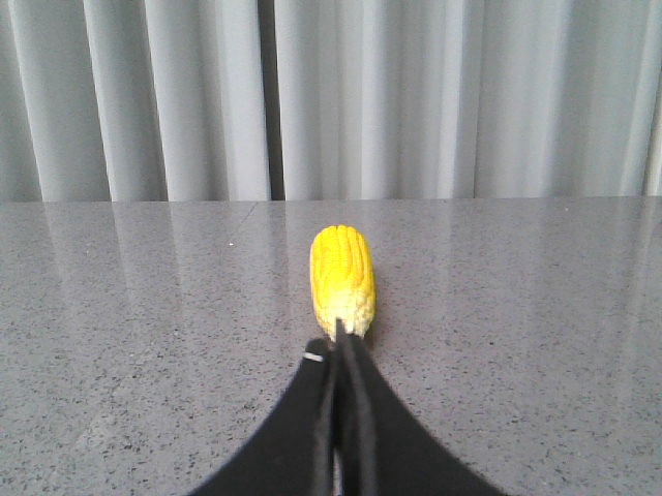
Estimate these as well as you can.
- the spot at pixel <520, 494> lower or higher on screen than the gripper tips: lower
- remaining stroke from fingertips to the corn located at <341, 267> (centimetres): 23.8
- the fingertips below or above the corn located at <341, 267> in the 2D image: below
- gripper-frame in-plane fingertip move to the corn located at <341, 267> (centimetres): 0.5 to the right, then 7.9 down
